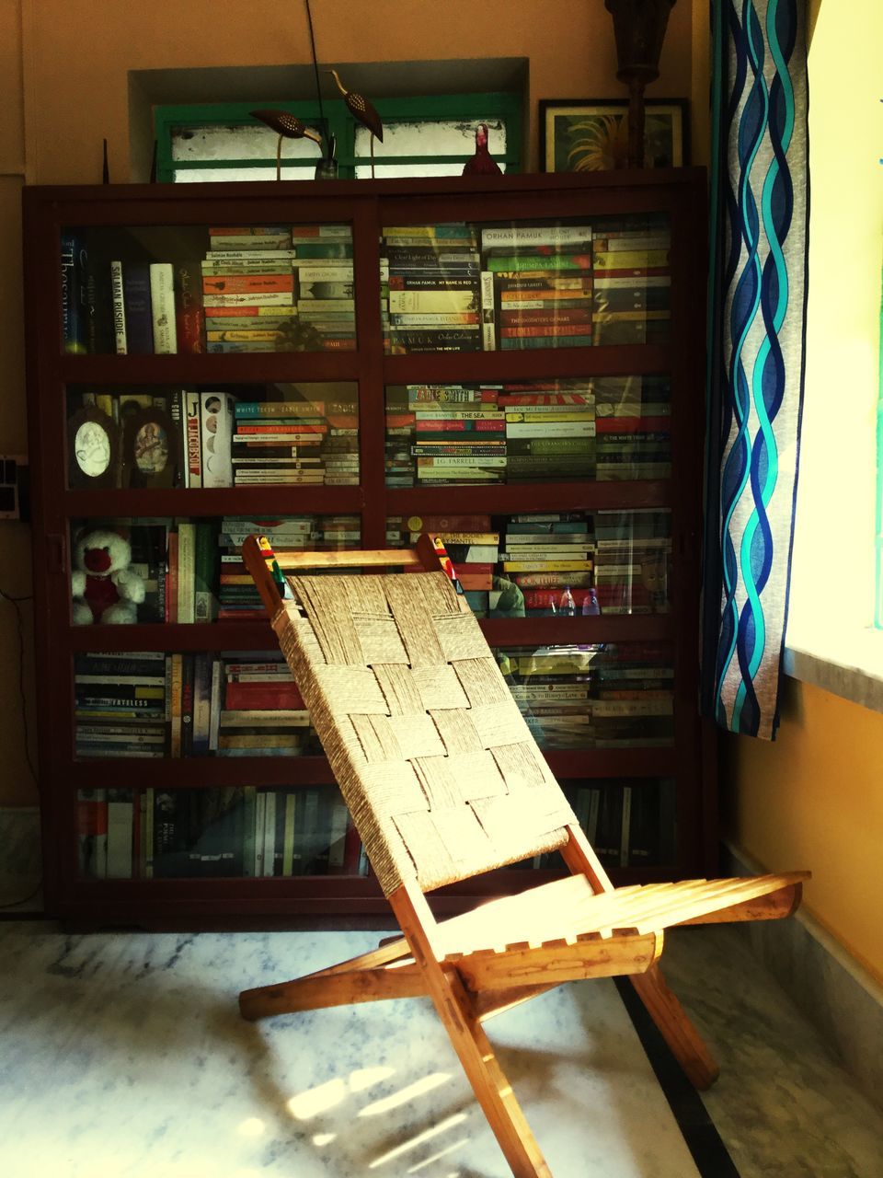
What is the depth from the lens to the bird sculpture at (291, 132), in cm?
224.2
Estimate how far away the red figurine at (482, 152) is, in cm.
228.1
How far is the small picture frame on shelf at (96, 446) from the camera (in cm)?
227.0
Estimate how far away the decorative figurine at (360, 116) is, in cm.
222.7
